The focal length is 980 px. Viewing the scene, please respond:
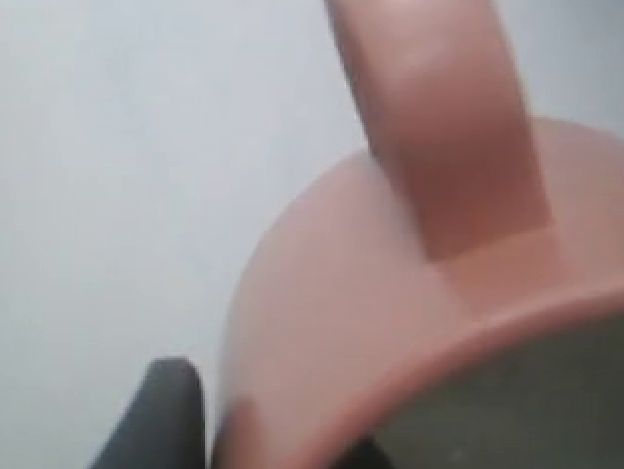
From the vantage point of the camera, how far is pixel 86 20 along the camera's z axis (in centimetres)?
26.0

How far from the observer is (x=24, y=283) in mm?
273

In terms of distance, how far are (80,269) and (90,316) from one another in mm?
14

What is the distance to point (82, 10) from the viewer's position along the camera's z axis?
260mm

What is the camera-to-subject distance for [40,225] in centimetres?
27.0

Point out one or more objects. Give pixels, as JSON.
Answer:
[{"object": "mug", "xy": [432, 283]}]

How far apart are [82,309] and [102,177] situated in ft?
0.127

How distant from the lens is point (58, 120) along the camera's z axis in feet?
0.869

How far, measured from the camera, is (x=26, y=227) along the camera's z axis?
27.0 cm

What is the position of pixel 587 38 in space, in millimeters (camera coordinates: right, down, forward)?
(77, -55, 283)

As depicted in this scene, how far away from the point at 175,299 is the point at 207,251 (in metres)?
0.017

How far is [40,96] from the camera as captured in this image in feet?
0.862

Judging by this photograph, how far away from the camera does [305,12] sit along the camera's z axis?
26.9cm

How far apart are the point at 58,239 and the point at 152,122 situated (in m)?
0.043

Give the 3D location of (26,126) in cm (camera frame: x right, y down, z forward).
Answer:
(-7.8, -3.0, 26.4)
